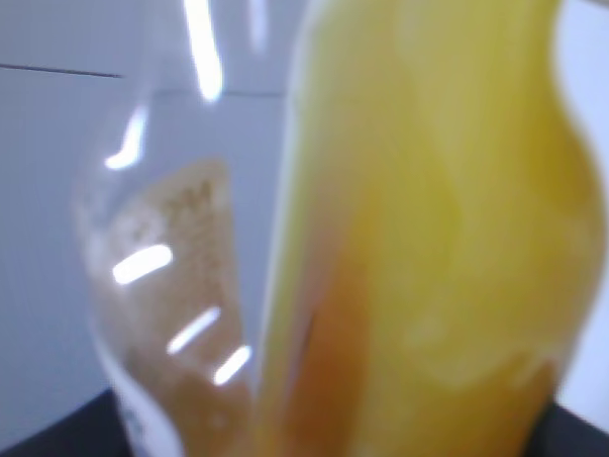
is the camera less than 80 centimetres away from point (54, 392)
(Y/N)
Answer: Y.
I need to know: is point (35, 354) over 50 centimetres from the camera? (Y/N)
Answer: N.
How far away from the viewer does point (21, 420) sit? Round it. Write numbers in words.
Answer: Thirty-eight centimetres.
